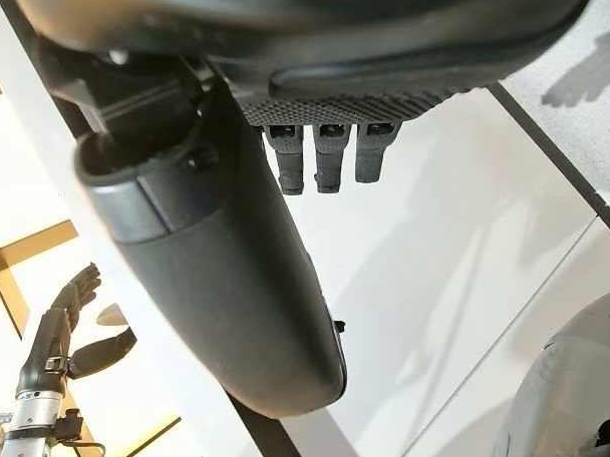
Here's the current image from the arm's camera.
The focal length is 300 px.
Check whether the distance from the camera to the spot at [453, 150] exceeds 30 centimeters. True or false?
True
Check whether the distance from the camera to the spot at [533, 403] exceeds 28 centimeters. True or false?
False
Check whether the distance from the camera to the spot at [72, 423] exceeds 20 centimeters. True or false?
True
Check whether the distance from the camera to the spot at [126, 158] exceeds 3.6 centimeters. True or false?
True
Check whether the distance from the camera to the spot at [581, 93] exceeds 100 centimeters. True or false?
False
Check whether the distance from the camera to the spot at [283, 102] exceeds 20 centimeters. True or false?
False
